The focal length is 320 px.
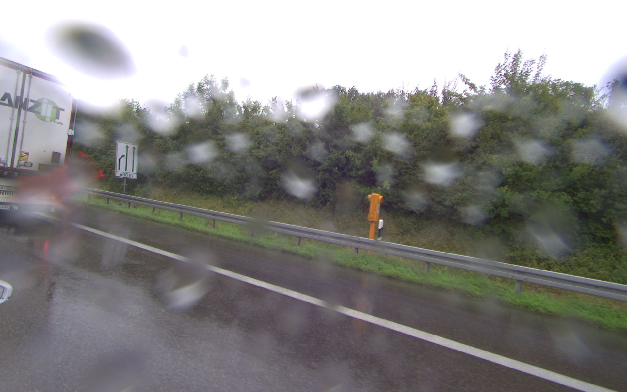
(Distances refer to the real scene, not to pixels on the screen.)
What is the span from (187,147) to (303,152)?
28.2 ft

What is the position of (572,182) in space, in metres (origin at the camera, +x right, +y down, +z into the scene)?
(7.81, -0.67, 9.77)

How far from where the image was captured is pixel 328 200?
15.1m

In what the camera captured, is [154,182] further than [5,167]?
Yes

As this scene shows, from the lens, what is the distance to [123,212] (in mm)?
14829

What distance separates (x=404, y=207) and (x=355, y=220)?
2184 mm

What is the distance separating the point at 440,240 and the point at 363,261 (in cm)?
436

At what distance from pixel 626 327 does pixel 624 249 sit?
4774 millimetres

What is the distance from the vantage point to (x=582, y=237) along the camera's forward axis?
982 cm

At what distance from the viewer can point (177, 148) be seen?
19536mm

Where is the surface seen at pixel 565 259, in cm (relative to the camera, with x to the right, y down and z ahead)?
(748, 157, 963)

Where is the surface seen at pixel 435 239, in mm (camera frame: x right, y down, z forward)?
(4425, 1222, 11799)

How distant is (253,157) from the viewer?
16560mm

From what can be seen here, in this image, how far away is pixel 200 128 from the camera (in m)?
19.7

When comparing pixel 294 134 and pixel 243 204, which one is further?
pixel 243 204

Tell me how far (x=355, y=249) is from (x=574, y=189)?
683 centimetres

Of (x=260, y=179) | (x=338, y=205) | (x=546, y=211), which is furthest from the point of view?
(x=260, y=179)

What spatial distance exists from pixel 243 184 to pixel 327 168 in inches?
244

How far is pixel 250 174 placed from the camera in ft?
55.6

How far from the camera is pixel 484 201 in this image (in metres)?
10.8

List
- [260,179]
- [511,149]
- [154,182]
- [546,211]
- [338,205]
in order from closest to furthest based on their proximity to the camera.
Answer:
[546,211], [511,149], [338,205], [260,179], [154,182]

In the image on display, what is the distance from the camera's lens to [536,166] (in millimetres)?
9385

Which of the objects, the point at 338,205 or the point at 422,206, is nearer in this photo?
the point at 422,206
